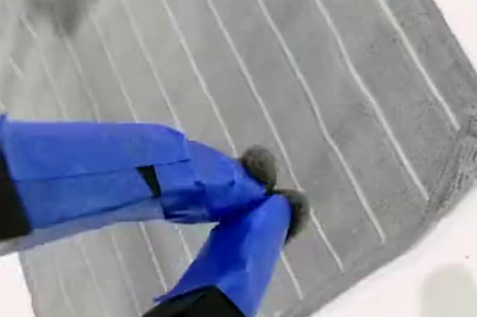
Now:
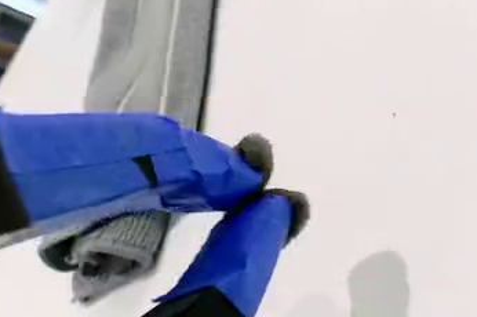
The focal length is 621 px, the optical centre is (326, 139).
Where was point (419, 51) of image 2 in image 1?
out of view
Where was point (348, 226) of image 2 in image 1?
out of view
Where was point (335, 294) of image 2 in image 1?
out of view
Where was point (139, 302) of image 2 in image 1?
out of view
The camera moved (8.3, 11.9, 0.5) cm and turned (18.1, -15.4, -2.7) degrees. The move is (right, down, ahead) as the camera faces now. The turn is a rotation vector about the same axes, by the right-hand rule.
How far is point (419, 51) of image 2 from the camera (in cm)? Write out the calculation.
Same point in image 1: out of view, so can't triangulate
Estimated depth ≈ 17.8 cm
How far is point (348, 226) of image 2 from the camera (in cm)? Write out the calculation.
Same point in image 1: out of view, so can't triangulate
Estimated depth ≈ 17.9 cm
